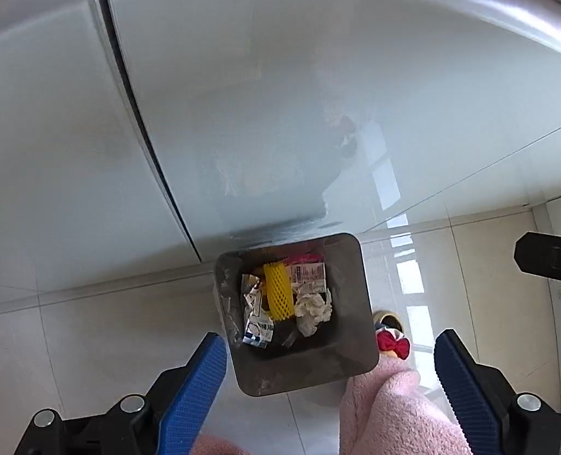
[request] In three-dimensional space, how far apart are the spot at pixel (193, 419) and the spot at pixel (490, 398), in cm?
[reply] Roughly 8.2 centimeters.
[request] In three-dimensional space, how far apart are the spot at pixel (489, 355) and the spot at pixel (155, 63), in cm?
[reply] Roughly 110.6 centimeters.
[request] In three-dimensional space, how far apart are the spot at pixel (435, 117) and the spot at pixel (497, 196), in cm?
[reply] Roughly 61.6 centimeters.
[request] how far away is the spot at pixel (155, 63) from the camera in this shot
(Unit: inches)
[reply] Looks like 4.6 inches.
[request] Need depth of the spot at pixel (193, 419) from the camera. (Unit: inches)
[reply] Somewhere near 3.3 inches.
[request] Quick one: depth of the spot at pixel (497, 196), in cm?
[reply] 67.7 centimeters, roughly.
